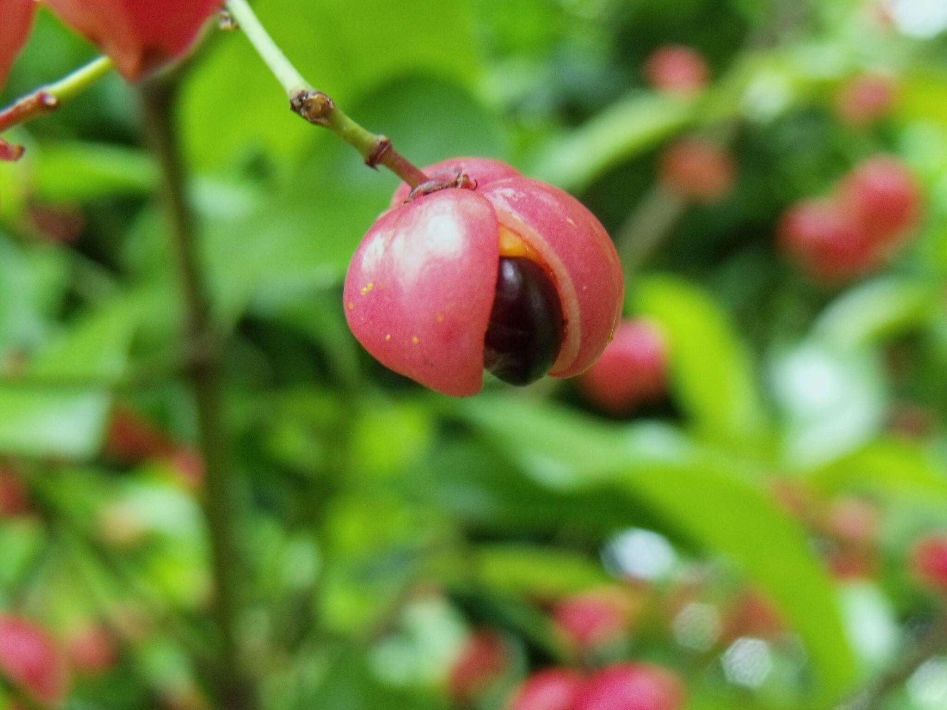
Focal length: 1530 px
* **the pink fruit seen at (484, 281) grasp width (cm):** 1.2
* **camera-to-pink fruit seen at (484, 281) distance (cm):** 6.6
